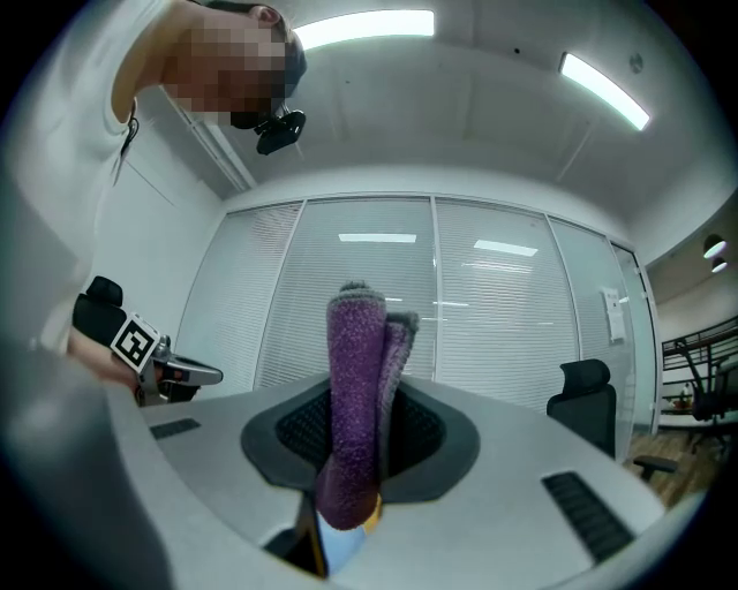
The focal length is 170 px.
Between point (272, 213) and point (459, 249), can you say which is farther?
point (272, 213)

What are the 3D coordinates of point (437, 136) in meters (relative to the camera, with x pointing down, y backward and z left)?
(-1.818, -1.562, -0.842)

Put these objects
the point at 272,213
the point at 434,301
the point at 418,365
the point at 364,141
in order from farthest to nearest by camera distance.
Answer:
1. the point at 364,141
2. the point at 272,213
3. the point at 434,301
4. the point at 418,365

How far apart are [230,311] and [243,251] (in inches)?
21.11

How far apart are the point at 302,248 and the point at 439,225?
1011 mm

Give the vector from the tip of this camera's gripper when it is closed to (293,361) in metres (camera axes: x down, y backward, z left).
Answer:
(0.377, -0.854, 0.432)

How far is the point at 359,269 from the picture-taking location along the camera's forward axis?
110.6cm

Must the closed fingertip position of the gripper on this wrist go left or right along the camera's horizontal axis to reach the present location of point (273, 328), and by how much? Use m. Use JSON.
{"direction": "left", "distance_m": 0.599}

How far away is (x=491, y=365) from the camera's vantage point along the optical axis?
2.584 feet

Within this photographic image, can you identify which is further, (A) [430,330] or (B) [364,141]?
(B) [364,141]

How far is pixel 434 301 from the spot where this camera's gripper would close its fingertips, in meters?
0.948

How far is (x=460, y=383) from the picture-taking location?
30.99 inches

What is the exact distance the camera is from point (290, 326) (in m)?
1.039

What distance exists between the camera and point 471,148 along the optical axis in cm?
144.3

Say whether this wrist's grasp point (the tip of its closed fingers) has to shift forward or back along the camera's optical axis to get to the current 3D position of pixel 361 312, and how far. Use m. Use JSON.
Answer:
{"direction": "back", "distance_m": 0.024}

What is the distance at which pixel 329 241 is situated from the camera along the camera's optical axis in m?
1.217

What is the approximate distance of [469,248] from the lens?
1043 mm

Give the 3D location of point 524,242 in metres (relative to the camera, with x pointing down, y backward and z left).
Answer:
(-0.355, -1.002, -1.172)

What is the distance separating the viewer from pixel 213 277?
4.186 feet

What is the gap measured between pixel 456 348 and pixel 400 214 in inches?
38.44

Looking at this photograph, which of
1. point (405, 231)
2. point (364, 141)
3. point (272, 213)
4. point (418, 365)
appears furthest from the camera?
point (364, 141)

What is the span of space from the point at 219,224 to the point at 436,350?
236.9 cm

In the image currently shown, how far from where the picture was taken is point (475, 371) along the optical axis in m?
0.794

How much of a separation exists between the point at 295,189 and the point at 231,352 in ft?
4.993

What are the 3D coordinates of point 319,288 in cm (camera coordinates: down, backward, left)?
(-1.1, -109.9, 29.9)

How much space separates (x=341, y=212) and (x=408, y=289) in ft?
2.664
